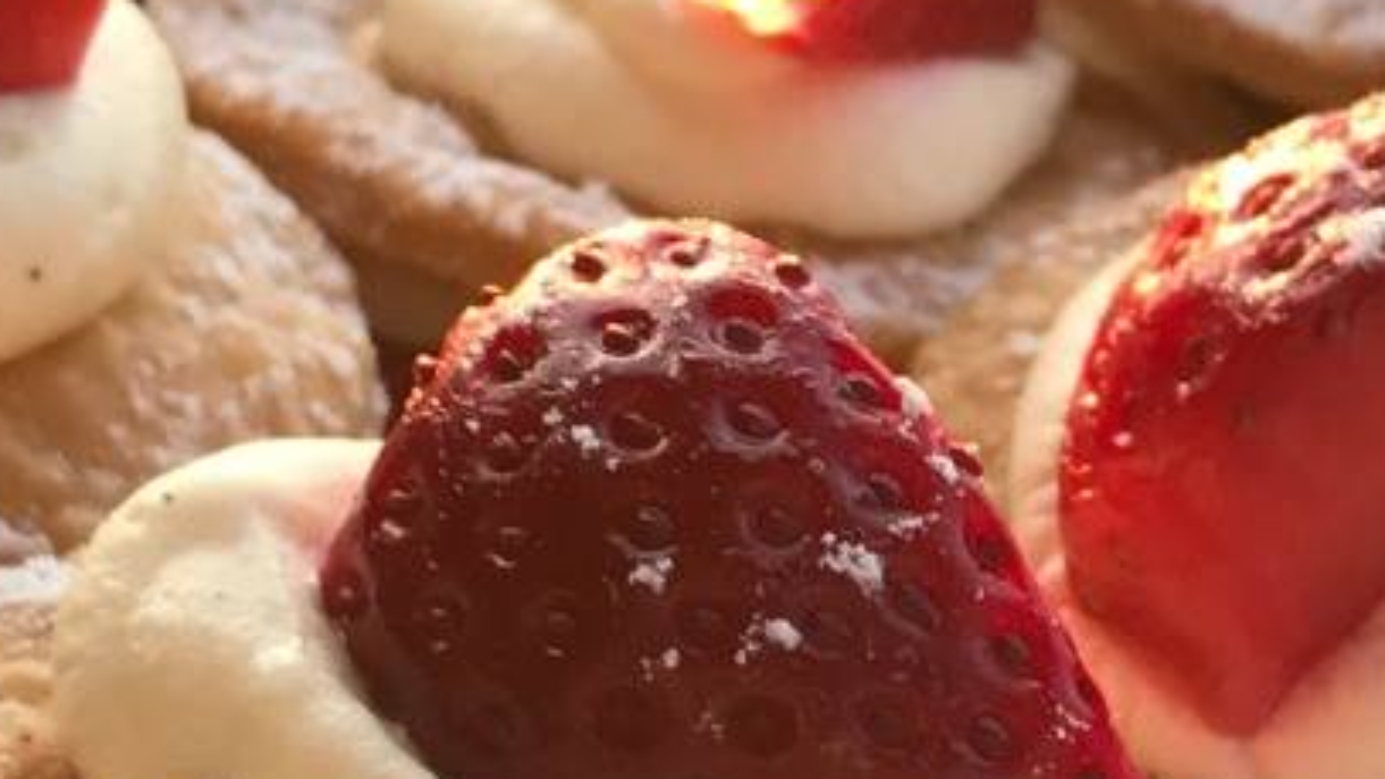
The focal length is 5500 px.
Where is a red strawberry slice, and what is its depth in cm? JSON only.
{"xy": [767, 668], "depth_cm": 22.7}
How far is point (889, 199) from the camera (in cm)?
30.7
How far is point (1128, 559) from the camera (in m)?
0.262
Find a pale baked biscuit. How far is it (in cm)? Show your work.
Position in the image: (478, 202)
Edges: (161, 28), (1029, 253)
Size in pixels = √((1029 − 161)² + (253 − 28)²) = 897 px
Actual size ≈ 5.1 cm
Depth = focal length × actual size ÷ size in pixels = 5500 × 5.1 ÷ 897 = 31.3 cm
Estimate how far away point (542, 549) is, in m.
0.229
